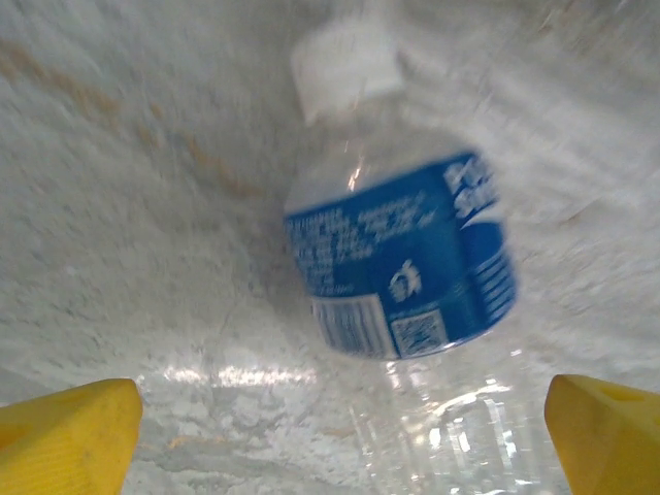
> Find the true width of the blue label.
Roughly 5.4 centimeters.
